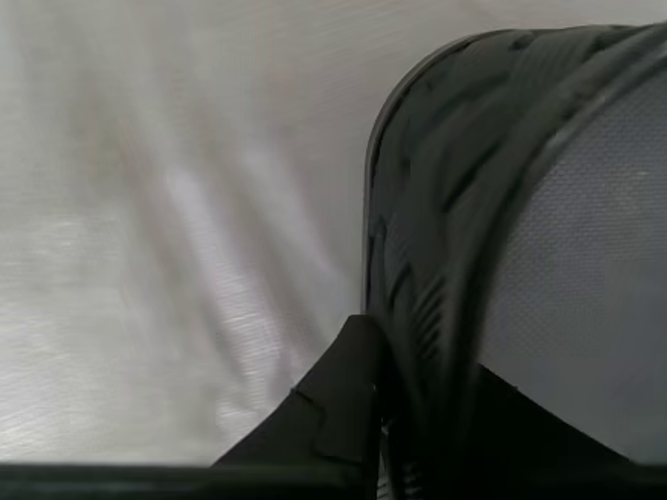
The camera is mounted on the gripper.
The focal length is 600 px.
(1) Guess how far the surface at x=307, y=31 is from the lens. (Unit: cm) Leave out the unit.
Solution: 11.8
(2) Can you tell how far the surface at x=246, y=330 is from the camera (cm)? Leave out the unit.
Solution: 12.3
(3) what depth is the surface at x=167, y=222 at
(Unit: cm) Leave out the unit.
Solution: 11.5
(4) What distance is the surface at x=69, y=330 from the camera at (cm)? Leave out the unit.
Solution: 11.3
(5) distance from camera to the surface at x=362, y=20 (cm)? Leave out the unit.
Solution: 12.0
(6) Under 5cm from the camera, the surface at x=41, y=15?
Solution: no
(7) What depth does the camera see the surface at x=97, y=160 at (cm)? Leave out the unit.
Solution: 10.9
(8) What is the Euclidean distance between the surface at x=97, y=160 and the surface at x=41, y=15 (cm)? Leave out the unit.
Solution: 2.7
